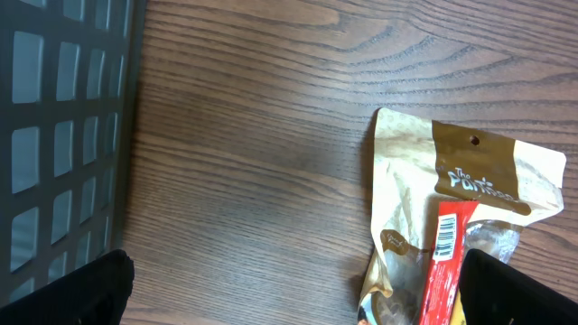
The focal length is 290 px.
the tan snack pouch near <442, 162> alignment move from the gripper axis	Right: 11.3 cm, then down: 2.1 cm.
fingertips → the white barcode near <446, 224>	14.7 cm.
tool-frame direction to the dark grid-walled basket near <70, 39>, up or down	Up.
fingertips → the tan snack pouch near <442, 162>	16.8 cm.
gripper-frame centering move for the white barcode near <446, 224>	Right: 10.6 cm, then down: 5.1 cm.
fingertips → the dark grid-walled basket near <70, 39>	14.0 cm.
